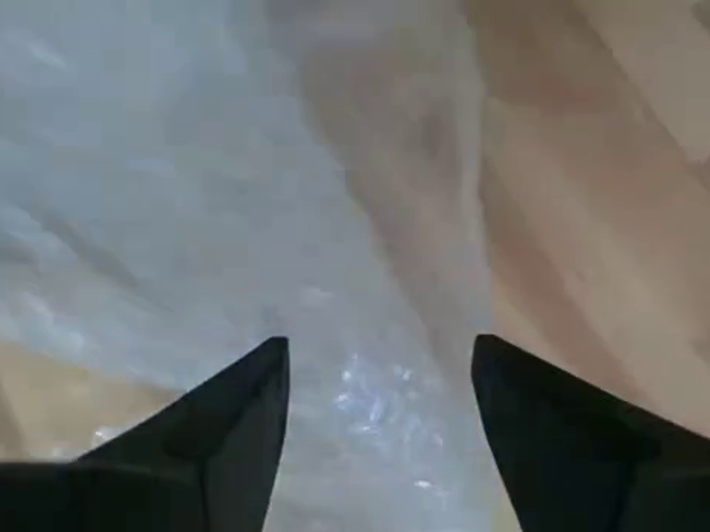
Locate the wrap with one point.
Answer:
column 374, row 198
